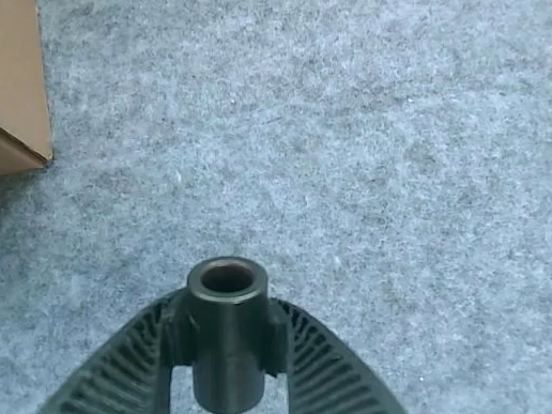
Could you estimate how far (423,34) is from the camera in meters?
0.19

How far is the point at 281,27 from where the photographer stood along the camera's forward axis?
19.2 cm

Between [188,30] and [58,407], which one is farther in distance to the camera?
[188,30]

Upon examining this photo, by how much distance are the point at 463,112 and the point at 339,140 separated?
0.05 m

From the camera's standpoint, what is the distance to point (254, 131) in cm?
18.3

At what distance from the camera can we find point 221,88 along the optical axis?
0.19 metres

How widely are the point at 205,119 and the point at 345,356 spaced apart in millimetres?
116

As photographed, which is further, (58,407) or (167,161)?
(167,161)

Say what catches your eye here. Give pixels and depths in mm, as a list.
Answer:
- sleeve (224, 359): 110 mm

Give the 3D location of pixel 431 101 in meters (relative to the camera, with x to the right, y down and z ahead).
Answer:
(0.058, -0.039, 0.180)

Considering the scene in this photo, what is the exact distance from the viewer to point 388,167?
175 mm

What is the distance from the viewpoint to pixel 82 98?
192 millimetres

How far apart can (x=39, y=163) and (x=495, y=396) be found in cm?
17.8

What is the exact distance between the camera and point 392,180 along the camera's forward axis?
17.4 cm

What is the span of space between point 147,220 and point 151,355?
8.5 cm

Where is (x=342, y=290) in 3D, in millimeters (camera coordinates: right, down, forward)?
(23, 29, 166)

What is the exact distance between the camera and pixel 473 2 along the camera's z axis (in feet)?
0.62

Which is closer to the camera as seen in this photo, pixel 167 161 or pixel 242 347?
pixel 242 347
